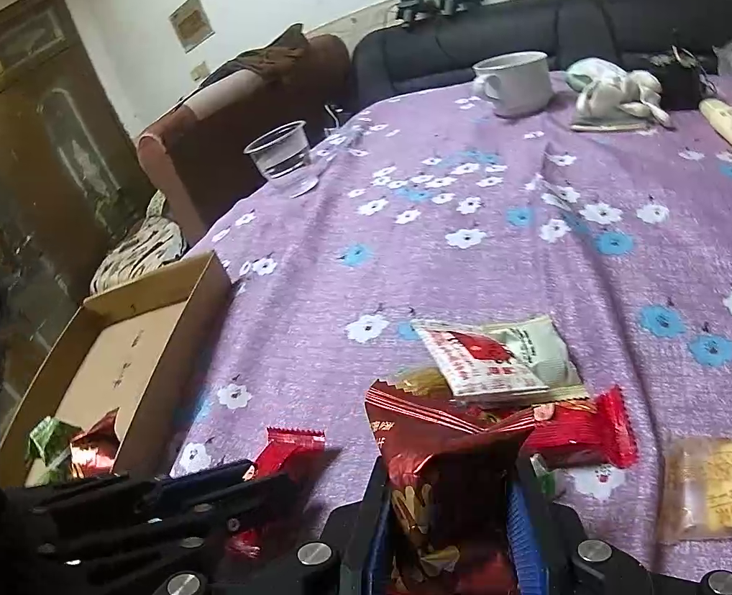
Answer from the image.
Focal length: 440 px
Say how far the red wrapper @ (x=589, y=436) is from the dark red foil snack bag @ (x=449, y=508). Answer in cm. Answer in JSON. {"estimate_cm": 8.1}
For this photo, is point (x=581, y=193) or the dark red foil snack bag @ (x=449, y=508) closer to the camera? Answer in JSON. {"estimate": "dark red foil snack bag @ (x=449, y=508)"}
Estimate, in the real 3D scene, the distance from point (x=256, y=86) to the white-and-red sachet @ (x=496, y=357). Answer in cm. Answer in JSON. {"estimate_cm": 151.4}
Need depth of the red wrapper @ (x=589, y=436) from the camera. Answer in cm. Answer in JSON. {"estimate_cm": 13.9}
